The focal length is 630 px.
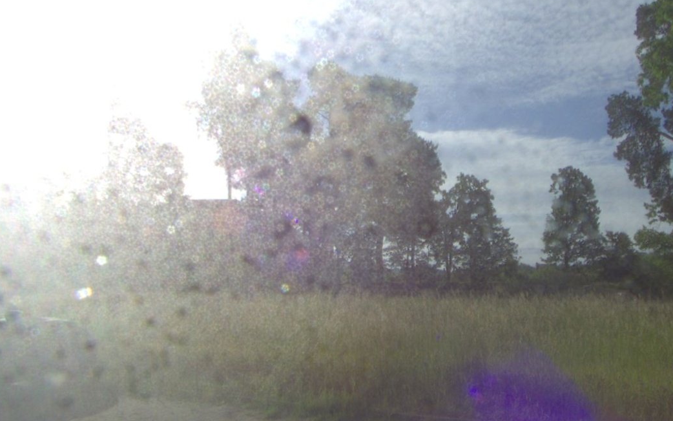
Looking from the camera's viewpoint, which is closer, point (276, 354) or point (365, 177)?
point (276, 354)

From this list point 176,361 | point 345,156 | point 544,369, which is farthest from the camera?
point 345,156

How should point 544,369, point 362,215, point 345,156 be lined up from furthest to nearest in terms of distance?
point 362,215 → point 345,156 → point 544,369

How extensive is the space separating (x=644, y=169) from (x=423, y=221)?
16516mm

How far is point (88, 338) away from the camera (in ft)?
32.9

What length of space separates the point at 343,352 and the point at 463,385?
1.69m

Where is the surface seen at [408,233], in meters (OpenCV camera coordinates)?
(6.14, 1.92, 53.98)

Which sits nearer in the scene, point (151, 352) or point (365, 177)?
point (151, 352)

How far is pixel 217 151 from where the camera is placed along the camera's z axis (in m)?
53.6

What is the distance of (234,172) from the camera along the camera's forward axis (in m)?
55.0

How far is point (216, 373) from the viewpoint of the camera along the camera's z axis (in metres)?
9.68

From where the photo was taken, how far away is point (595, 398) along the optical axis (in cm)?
672

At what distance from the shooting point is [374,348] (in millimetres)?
8472

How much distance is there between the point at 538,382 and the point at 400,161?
49.7 meters

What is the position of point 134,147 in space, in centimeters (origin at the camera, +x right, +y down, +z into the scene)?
(-2347, -685, 7670)

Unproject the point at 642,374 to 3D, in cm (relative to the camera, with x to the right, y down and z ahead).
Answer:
(362, 185, 714)

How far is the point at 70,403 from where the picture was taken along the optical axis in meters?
8.52

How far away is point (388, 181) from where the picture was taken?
57.2 meters

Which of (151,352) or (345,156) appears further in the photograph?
(345,156)

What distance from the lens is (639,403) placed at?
631 centimetres

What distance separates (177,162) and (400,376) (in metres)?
70.4

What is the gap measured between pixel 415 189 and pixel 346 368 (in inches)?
1895

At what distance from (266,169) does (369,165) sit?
11.5m
